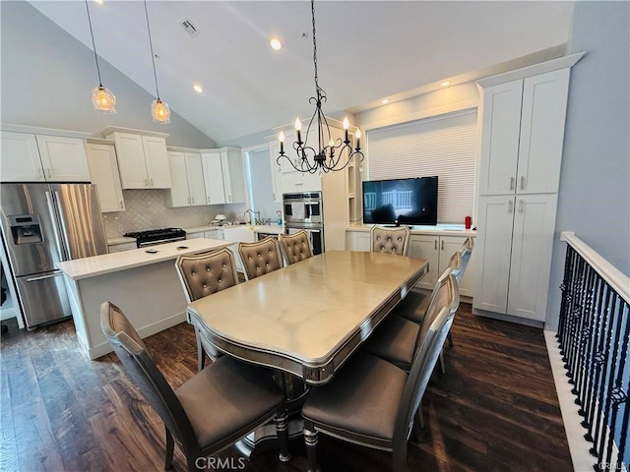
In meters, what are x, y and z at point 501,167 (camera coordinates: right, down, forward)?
(1.90, -0.70, 2.66)

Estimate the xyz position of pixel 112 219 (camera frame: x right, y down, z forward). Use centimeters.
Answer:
(-352, -28, 454)

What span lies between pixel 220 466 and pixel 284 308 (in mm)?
945

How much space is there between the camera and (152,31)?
3516 millimetres

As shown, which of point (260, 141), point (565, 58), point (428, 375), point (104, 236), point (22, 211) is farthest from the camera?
point (260, 141)

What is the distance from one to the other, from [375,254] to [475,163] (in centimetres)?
190

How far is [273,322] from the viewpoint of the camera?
4.67ft

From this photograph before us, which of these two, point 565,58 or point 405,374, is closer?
point 405,374

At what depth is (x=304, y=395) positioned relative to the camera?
1.67 m

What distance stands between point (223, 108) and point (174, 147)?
1268mm

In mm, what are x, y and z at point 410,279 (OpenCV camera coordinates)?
(742, 338, 2018)

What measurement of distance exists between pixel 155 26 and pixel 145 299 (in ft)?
11.4

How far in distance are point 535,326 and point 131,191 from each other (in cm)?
624

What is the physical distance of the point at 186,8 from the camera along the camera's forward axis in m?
3.04

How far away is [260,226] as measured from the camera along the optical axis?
16.8 feet

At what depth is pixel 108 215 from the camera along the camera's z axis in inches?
177

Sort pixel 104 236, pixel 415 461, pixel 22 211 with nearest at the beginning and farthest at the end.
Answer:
pixel 415 461 → pixel 22 211 → pixel 104 236

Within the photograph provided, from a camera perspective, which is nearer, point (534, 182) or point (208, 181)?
point (534, 182)

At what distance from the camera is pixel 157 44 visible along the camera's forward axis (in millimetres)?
3705

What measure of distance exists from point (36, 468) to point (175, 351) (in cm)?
113

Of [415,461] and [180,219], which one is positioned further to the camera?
[180,219]

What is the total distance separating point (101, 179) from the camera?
13.4 feet

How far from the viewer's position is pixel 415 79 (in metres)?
3.17
